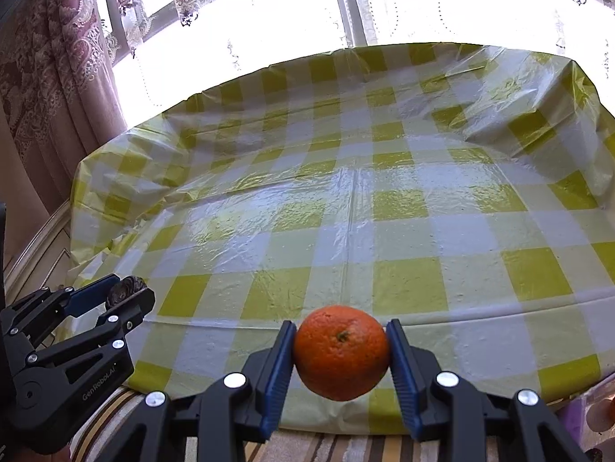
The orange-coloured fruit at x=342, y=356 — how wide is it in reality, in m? about 0.039 m
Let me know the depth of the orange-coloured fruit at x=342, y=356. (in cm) about 9.8 cm
